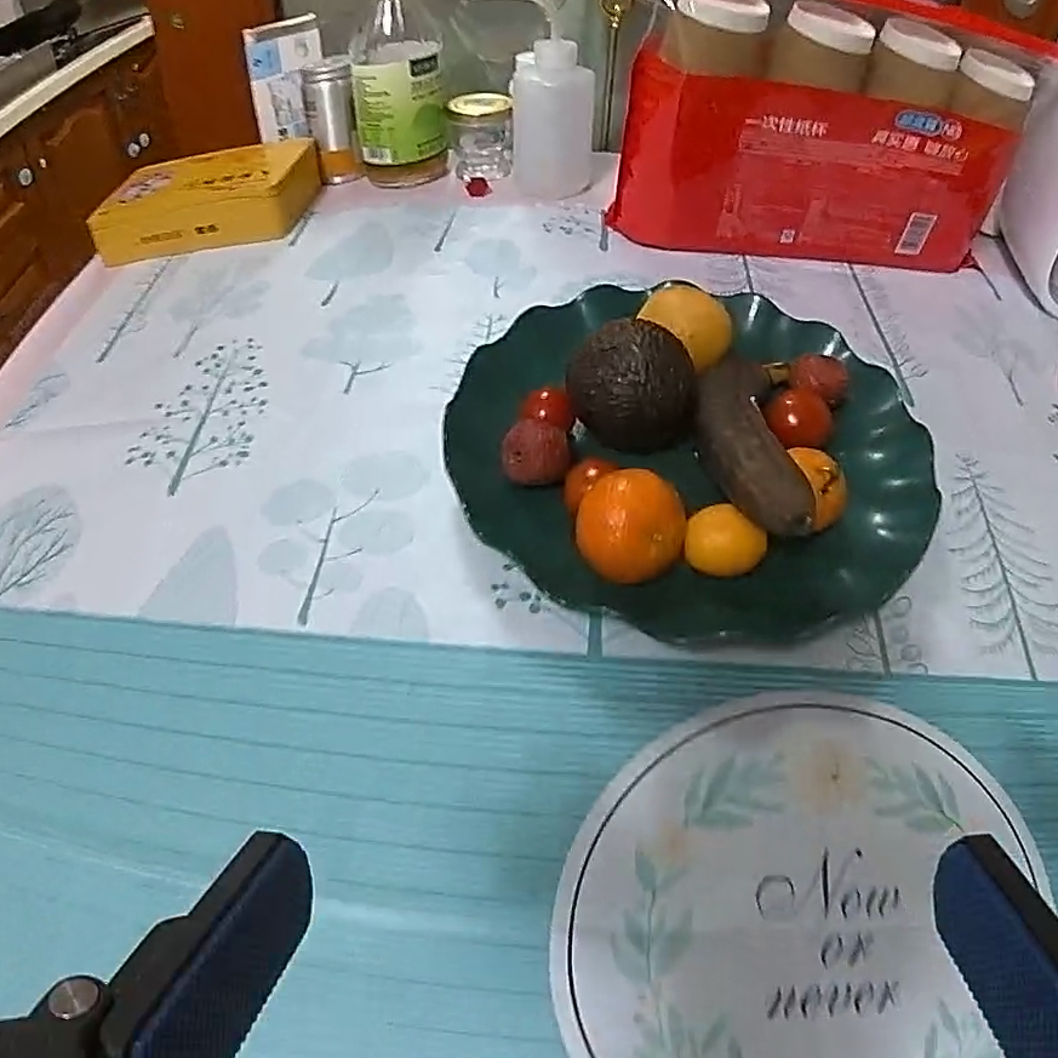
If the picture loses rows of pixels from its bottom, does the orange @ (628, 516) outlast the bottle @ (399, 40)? No
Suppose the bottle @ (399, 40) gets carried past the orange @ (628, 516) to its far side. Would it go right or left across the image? Right
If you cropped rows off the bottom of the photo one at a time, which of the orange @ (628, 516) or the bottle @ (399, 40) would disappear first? The orange
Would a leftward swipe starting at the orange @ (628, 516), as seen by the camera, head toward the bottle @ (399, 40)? Yes
